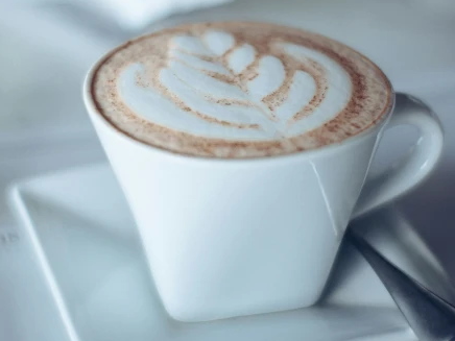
Along its longest axis, the coffee crema measures 4 in.
Physically, the cup rim is about 3 in in length.
From the image, the width of the white ceramic cup is estimated at 4 in.
The actual distance between the cup rim @ 230,161 and the cup handle @ 409,161 is close to 3 in.
